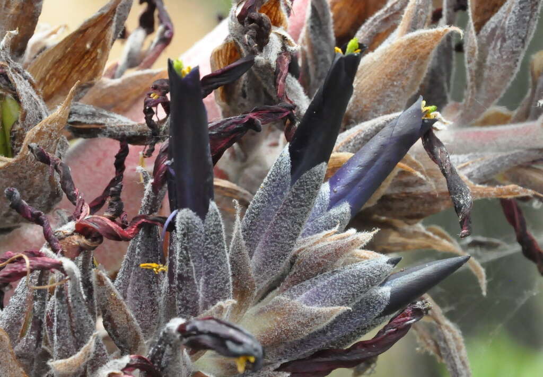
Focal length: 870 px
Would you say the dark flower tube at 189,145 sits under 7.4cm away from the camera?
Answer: No
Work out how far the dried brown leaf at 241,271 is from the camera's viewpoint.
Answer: 16.1cm
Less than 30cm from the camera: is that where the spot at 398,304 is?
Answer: Yes
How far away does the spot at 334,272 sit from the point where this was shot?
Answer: 16.3cm
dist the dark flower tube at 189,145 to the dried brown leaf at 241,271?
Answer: 2.7cm
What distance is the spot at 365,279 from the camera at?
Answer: 16.1cm
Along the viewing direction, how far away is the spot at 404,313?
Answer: 16.9cm
